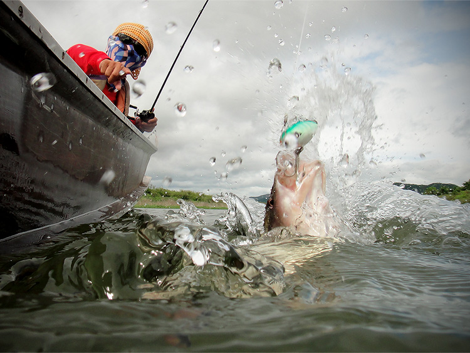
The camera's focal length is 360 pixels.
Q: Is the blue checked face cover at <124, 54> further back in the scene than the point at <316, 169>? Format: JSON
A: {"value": true}
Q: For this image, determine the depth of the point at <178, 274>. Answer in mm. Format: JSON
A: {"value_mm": 883}
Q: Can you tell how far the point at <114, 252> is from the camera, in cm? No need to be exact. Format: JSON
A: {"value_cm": 89}
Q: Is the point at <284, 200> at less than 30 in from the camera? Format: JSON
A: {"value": false}
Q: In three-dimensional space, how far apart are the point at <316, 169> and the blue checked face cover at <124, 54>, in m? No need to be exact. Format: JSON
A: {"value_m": 1.22}
